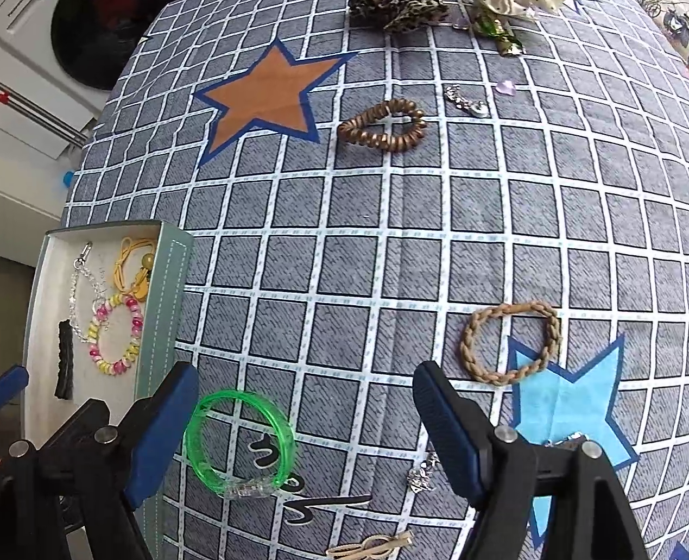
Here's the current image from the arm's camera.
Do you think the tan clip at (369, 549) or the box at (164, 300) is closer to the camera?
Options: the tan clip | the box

the tan clip

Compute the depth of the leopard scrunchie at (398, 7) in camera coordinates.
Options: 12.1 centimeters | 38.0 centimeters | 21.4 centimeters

21.4 centimeters

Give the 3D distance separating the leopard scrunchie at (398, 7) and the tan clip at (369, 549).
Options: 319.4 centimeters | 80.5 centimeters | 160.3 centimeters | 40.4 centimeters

40.4 centimeters

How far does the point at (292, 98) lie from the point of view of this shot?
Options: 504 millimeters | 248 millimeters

248 millimeters

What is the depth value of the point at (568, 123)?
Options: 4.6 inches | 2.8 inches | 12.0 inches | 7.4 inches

7.4 inches

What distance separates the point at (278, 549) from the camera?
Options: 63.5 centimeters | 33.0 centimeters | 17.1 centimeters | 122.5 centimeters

17.1 centimeters

